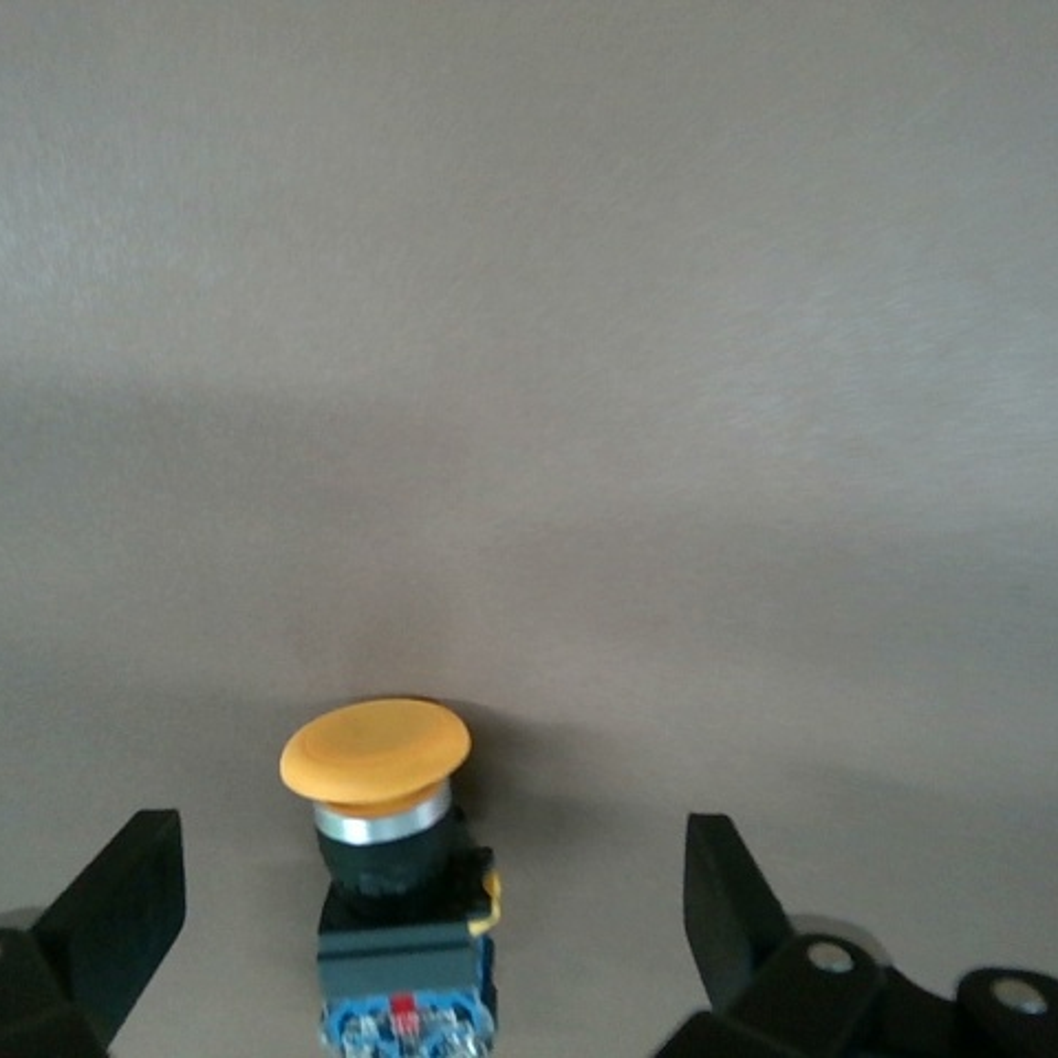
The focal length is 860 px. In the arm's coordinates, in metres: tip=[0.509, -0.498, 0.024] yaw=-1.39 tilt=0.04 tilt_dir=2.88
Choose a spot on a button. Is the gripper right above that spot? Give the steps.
Button: at (391, 884)
Going straight down, the gripper lands at: (435, 849)
Offset right in the image ≈ -0.009 m
Offset up in the image ≈ -0.006 m
Image right, in the arm's axes = (cos(yaw), sin(yaw)) = (cos(-1.39), sin(-1.39)) = (0.180, -0.984)
Image up, in the arm's axes = (-sin(yaw), cos(yaw)) = (0.984, 0.180)
Move = offset right × image right + offset up × image up = -0.009 × (0.180, -0.984) + (-0.006) × (0.984, 0.180) = (-0.008, 0.008) m
New position = tip + move = (0.509, -0.498) + (-0.008, 0.008) = (0.501, -0.490) m
Distance to move = √((-0.008)² + 0.008²) = 0.011 m
Lined up (within 0.02 m)? 0.011 < 0.02, so yes
